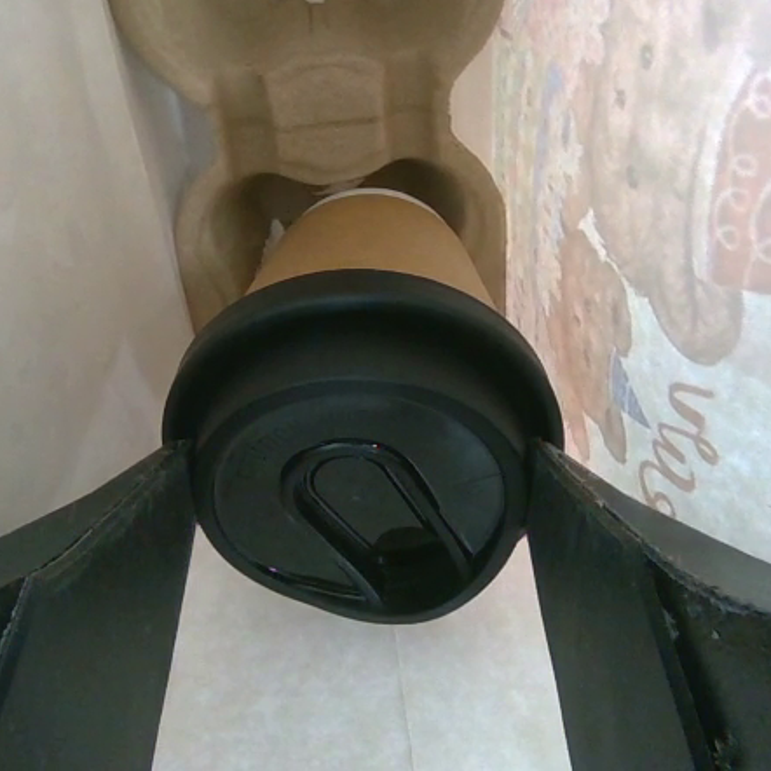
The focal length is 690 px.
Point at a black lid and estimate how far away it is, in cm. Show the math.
Location: (358, 409)
Opposite edges: (183, 359), (523, 510)
Apparent span = √((523 − 183)² + (510 − 359)²) = 372 px
True span ≈ 7.2 cm
Distance from the camera = focal length × true span / apparent span = 690 × 7.2 / 372 = 13.4 cm
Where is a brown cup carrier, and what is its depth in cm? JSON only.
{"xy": [323, 95], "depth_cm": 18.1}
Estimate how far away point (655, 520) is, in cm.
9.5
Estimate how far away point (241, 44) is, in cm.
18.4
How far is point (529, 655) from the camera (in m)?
0.170
